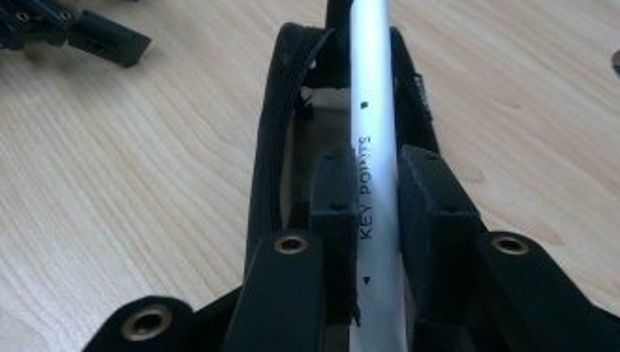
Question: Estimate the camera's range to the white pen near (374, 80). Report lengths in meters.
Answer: Around 0.126 meters.

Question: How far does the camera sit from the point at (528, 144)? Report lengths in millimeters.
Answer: I'd say 238 millimeters.

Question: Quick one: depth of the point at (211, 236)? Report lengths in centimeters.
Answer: Around 20.8 centimeters.

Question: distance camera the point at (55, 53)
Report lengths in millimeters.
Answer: I'd estimate 274 millimeters.

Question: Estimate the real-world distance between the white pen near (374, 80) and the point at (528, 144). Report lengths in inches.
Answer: 6.2 inches or so.

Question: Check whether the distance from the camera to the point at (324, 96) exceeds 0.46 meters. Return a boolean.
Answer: False

